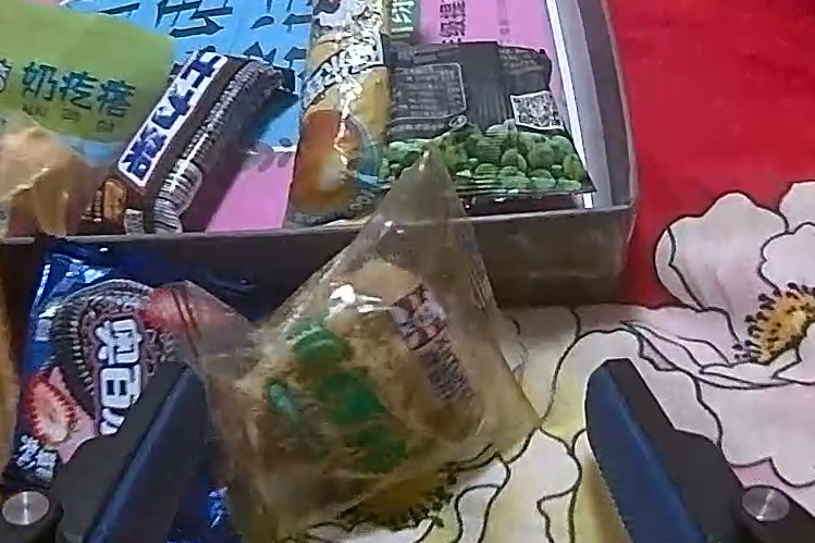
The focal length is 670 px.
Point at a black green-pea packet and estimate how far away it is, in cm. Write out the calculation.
Position in the image: (483, 105)
Edge pixels: (389, 123), (562, 120)
Size in the image = √((562 - 389)² + (123 - 120)²) = 173 px
True size ≈ 4.4 cm
Distance = focal length × true size / size in the image = 670 × 4.4 / 173 = 17.0 cm
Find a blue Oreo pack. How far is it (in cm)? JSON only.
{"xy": [102, 325], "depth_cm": 14.2}
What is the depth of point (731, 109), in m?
0.185
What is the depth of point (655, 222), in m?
0.167
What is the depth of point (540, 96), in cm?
17.0
